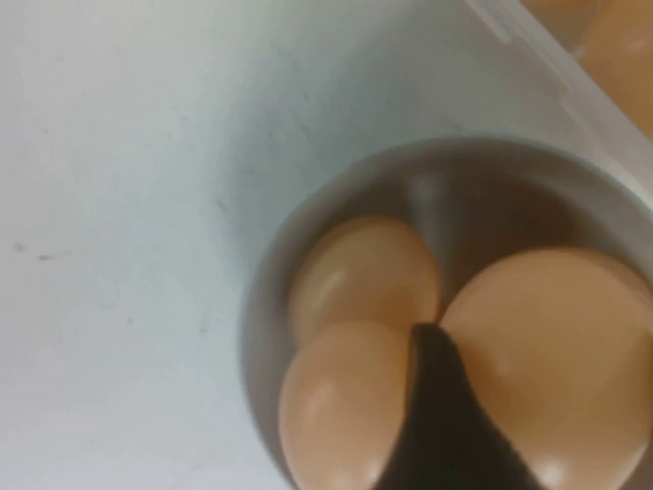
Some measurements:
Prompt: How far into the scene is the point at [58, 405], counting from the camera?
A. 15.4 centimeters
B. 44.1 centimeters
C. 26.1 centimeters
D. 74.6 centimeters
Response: C

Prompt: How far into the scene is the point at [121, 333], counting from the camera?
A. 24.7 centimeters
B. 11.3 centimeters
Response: A

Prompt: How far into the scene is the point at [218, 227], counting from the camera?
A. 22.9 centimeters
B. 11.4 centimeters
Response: A

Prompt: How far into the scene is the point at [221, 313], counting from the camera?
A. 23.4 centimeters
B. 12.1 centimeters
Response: A

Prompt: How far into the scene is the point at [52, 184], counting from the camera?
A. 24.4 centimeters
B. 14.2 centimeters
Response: A

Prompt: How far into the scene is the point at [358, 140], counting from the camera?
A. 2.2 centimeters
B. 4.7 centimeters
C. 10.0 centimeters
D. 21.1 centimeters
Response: D

